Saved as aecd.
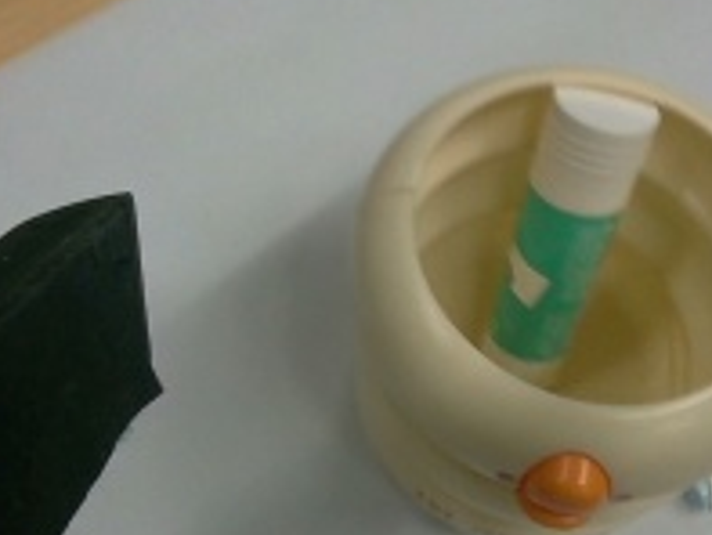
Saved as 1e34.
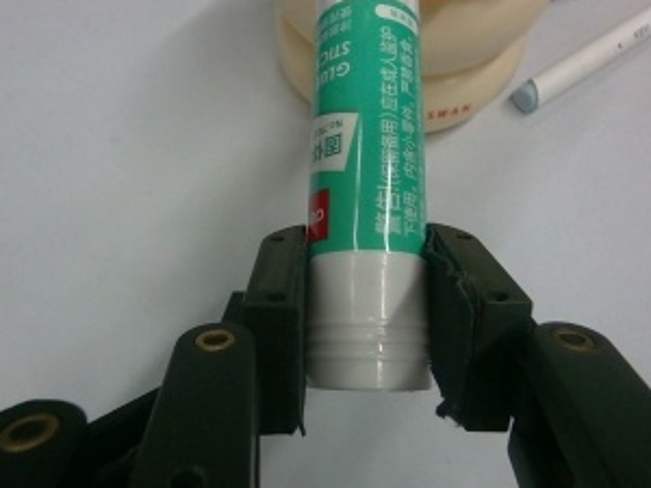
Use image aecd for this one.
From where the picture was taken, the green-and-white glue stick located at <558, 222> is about 19.0 centimetres away.
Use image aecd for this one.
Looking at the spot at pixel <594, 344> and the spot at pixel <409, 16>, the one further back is the spot at pixel <409, 16>.
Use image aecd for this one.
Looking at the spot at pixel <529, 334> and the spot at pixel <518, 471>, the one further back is the spot at pixel <529, 334>.
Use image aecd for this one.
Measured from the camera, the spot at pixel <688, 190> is 18.9 centimetres away.
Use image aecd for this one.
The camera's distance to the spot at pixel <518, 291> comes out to 21.4 centimetres.
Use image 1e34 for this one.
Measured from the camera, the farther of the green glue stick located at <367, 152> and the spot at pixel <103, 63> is the spot at pixel <103, 63>.
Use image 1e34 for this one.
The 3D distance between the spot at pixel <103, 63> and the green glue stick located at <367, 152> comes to 17.4 centimetres.
